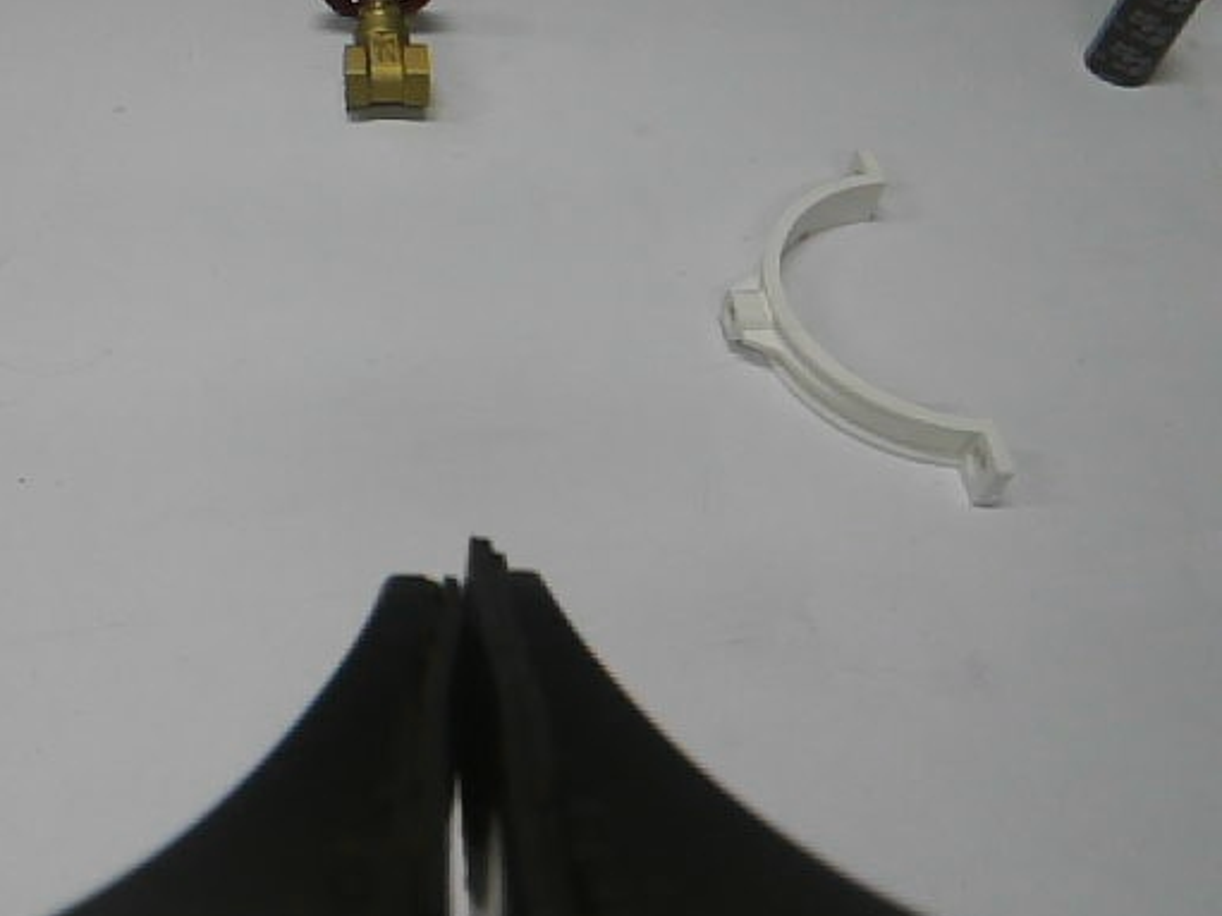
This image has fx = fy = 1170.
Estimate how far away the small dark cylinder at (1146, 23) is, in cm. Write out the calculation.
Actual size: about 2.9 cm
Endpoints: (1114, 2), (1172, 41)
Size in pixels = sqrt((1172 - 1114)^2 + (41 - 2)^2) = 70 px
Distance = focal length * actual size / size in pixels = 1170 * 2.9 / 70 = 48.5 cm
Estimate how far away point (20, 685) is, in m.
0.33
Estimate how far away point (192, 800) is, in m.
0.31
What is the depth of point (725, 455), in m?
0.39
